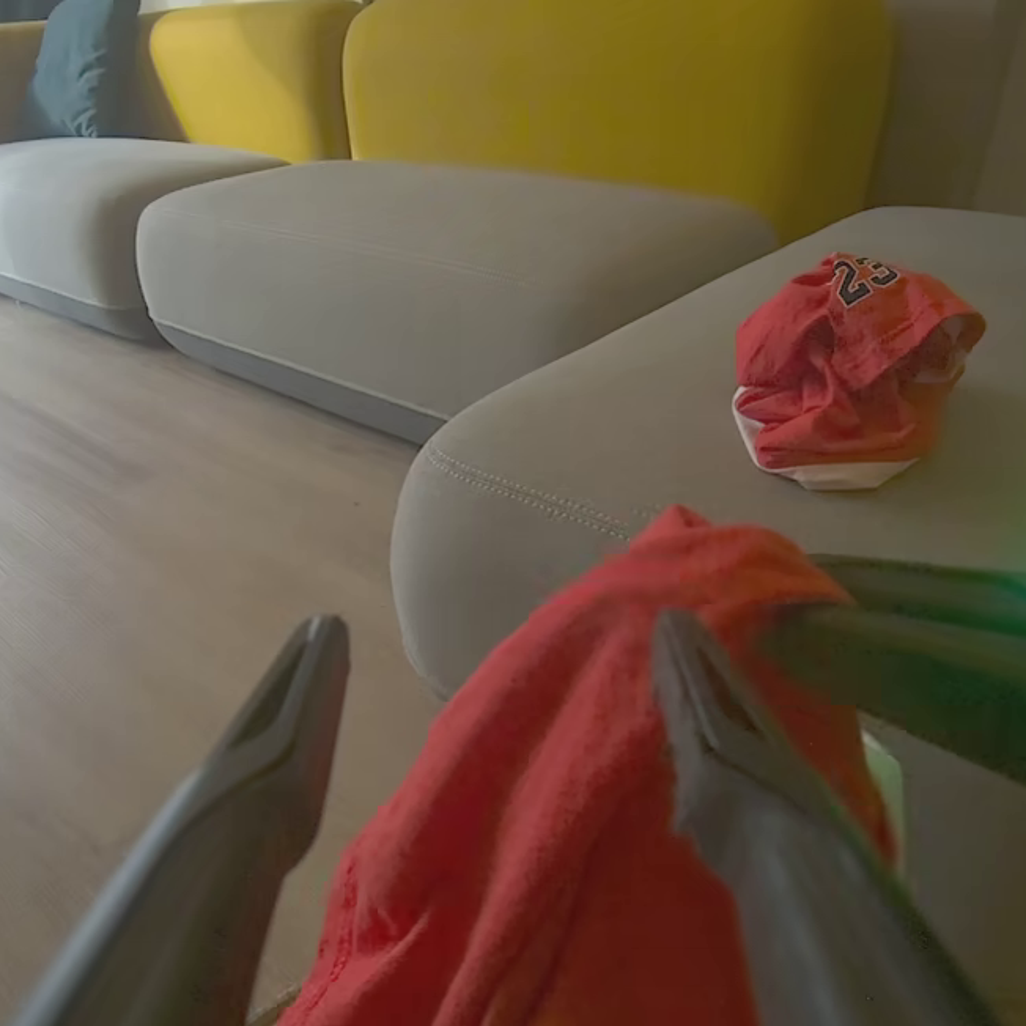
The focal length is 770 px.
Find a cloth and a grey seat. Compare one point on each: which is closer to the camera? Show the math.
Cloth: at (861, 340), depth ≈ 45.5 cm
Grey seat: at (29, 206), depth ≈ 167.6 cm
Comparison: 45.5 < 167.6
Closer to the camera: cloth
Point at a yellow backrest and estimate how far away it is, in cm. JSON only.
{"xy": [699, 96], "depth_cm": 124.7}
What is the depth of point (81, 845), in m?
0.709
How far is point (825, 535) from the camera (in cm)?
45.4
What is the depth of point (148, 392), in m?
1.545
